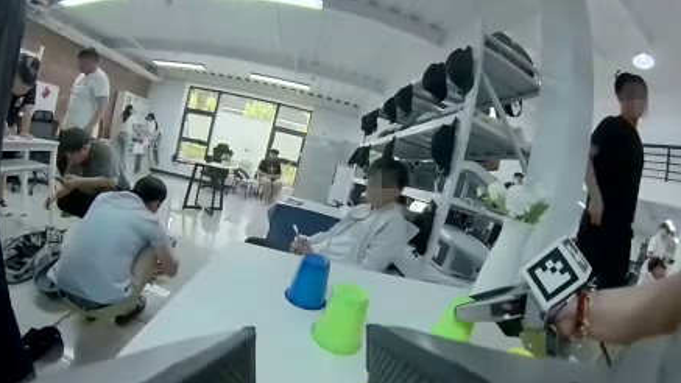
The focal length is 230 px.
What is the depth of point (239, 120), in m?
4.622
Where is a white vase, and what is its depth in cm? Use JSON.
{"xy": [499, 273], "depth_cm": 44.8}
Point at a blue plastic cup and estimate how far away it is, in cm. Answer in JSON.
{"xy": [309, 288], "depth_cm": 36.1}
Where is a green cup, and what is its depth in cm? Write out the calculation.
Pixel: (335, 333)
Endpoints: (322, 314), (364, 322)
Size in the image = sqrt((364 - 322)^2 + (322 - 314)^2) = 43 px
True size: about 5.3 cm
Distance from the camera = focal length * true size / size in the image = 230 * 5.3 / 43 = 28.3 cm
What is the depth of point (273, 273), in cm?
45.9
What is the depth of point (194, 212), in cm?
324.1
